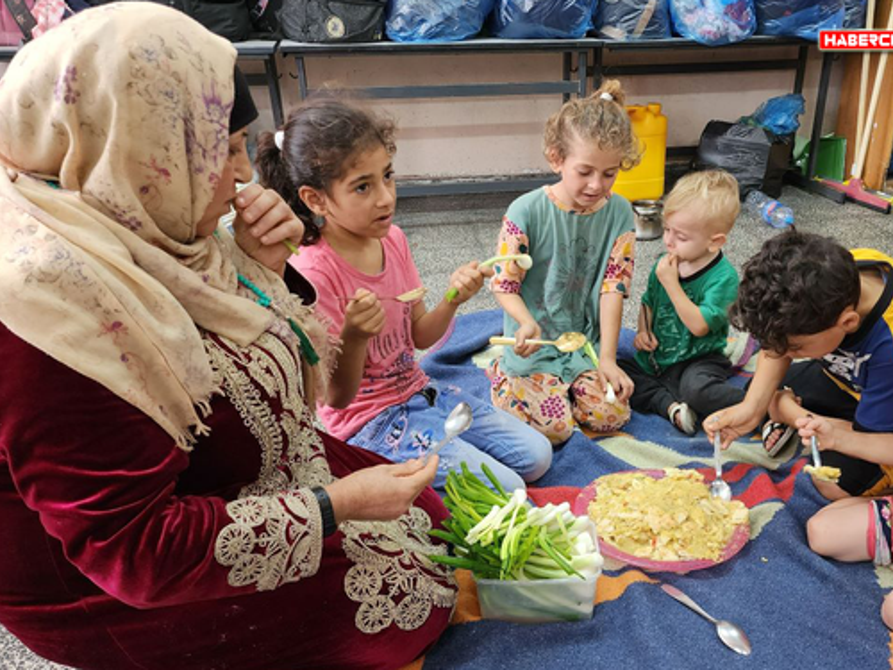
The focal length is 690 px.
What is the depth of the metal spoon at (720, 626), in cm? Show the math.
Edges: (666, 583), (748, 655)
Real span parallel to the image plane: about 22.8 cm
Span in pixels = sqrt((748 - 666)^2 + (655 - 583)^2) = 109 px
Distance = focal length * real span / span in pixels = 690 * 22.8 / 109 = 144.3 cm
